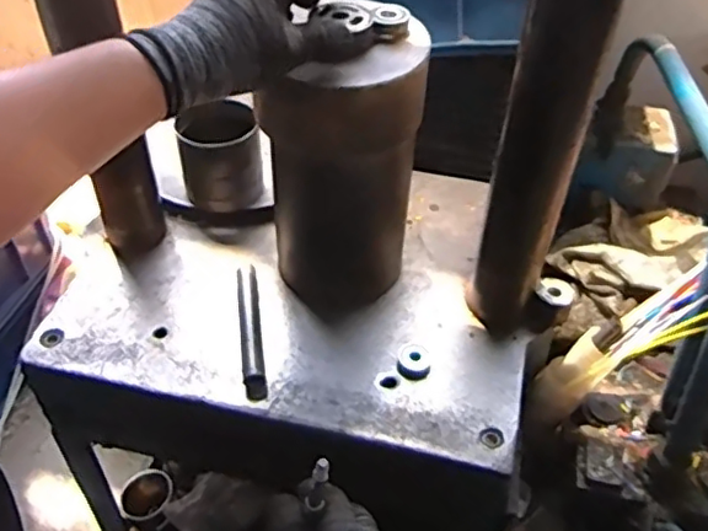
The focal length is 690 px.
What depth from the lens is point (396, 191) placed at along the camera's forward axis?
0.603 m

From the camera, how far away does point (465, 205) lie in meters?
0.811

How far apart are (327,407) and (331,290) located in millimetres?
119

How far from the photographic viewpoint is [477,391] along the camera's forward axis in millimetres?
627

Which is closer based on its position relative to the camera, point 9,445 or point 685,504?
point 685,504

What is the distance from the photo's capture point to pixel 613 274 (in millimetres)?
792

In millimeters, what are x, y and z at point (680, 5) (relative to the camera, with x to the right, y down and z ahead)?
(473, -377, 1006)

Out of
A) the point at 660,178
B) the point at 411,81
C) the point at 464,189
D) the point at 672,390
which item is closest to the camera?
the point at 411,81

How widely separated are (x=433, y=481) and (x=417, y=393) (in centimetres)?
10.4

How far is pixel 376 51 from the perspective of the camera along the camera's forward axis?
21.73 inches

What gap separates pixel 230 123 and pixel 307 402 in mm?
308

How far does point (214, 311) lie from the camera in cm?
67.6

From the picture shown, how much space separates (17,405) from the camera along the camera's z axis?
3.480 ft

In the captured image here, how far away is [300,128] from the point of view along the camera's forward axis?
55.4 cm

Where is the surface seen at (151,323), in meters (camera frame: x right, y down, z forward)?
(-0.195, 0.056, 0.669)

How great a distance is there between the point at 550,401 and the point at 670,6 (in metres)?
0.661

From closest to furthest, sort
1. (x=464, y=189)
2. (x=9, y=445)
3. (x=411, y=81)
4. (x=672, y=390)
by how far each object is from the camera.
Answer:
(x=411, y=81), (x=672, y=390), (x=464, y=189), (x=9, y=445)

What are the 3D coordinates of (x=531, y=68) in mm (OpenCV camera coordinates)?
(129, -143, 503)

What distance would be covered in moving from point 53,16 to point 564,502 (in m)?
0.652

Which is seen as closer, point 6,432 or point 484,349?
point 484,349

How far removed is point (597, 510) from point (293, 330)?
367mm

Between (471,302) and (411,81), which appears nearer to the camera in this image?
(411,81)

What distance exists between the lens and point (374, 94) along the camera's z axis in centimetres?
52.0
